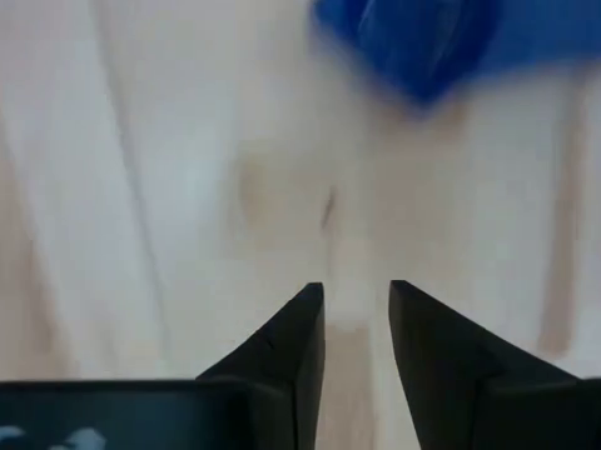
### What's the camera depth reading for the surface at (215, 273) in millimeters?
169 millimeters

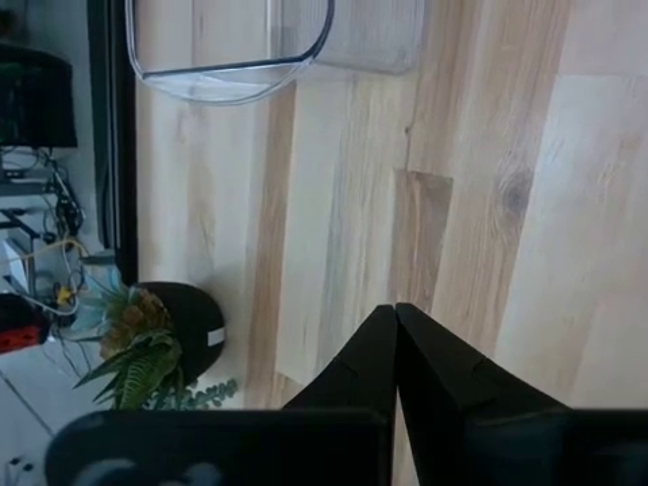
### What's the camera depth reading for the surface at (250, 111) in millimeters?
354 millimeters

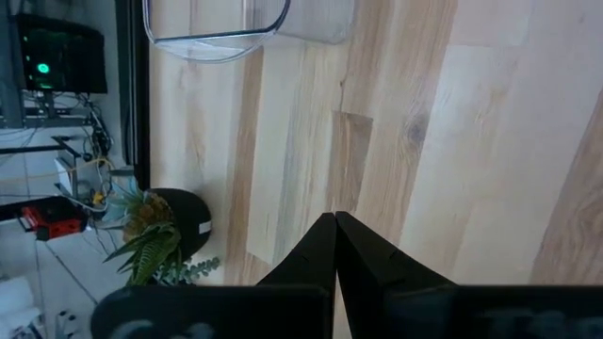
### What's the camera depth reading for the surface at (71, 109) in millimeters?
2753 millimeters

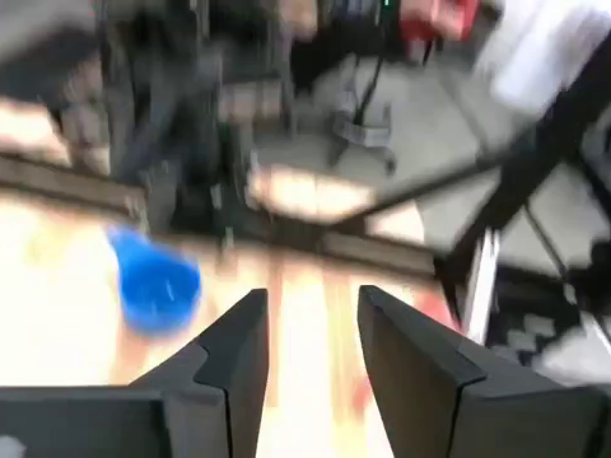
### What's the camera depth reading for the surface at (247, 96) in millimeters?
286 millimeters

